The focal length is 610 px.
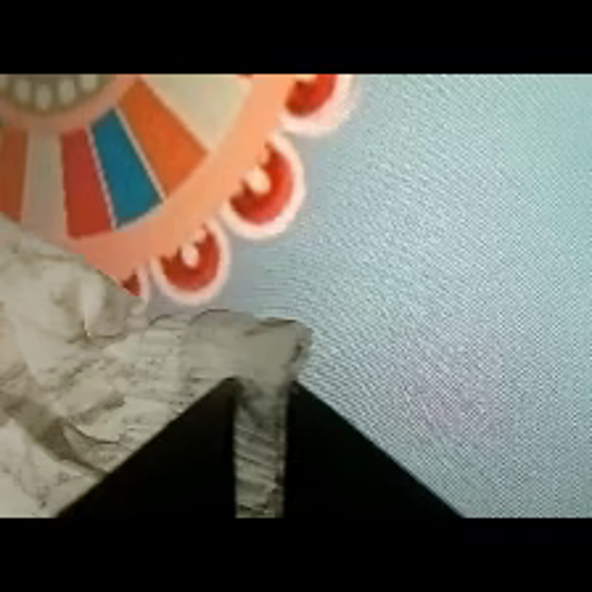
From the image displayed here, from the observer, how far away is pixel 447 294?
0.483 feet

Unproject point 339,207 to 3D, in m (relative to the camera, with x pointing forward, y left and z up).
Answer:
(0.156, -0.021, 0.031)

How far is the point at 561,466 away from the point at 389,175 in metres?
0.080

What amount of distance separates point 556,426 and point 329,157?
85 millimetres

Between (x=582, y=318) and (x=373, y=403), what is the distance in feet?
0.174

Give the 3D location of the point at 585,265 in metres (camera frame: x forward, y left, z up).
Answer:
(0.133, -0.072, 0.014)

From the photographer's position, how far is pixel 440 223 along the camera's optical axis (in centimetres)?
14.5

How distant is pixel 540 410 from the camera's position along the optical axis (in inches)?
5.58

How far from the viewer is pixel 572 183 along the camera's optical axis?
0.431 feet

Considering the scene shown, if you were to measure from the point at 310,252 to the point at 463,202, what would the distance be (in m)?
0.041

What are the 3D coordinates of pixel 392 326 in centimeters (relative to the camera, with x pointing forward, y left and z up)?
(15.5, -3.5, 0.1)

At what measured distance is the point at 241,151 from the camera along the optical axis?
0.165 metres

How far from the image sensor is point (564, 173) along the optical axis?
0.132 metres

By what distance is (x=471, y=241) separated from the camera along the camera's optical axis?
0.468 ft

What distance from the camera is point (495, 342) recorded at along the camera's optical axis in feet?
0.472

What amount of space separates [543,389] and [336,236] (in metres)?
0.062

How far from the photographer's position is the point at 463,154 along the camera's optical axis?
5.53 inches
